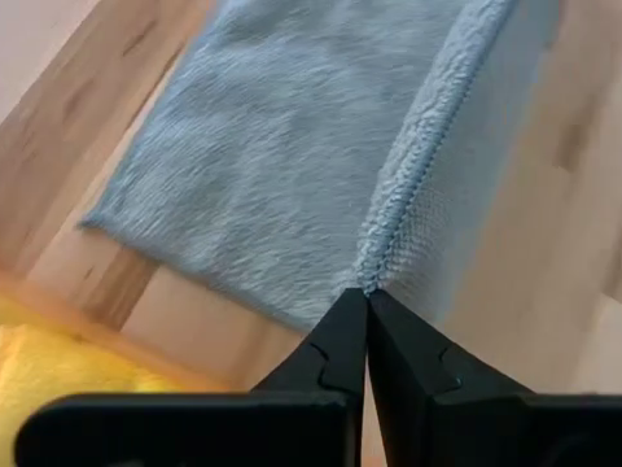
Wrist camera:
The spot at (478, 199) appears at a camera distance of 22.6 cm.
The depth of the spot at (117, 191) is 19.0 cm.
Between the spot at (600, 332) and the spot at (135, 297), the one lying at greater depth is the spot at (600, 332).
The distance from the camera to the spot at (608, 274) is 23.5 cm.
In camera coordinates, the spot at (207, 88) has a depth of 20.5 cm.
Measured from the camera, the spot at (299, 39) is 21.9 cm away.
